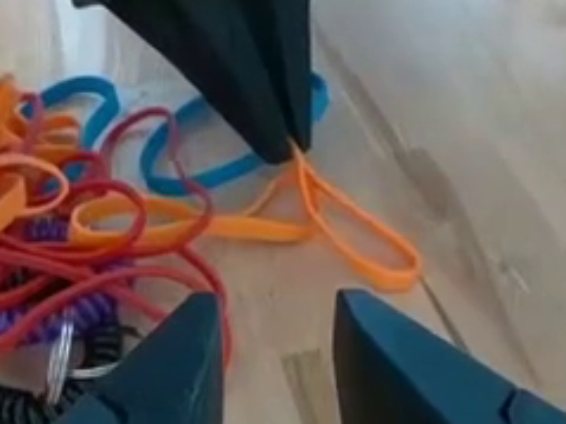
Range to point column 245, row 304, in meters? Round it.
Roughly 0.21 meters from the viewpoint.
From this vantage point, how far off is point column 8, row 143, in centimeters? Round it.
Roughly 24 centimeters.
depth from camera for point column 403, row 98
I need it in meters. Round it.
That's 0.27 meters.
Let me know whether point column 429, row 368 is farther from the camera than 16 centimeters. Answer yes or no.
no
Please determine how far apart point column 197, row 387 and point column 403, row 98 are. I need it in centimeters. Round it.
Roughly 21 centimeters.
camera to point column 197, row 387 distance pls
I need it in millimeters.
That's 76 millimeters.
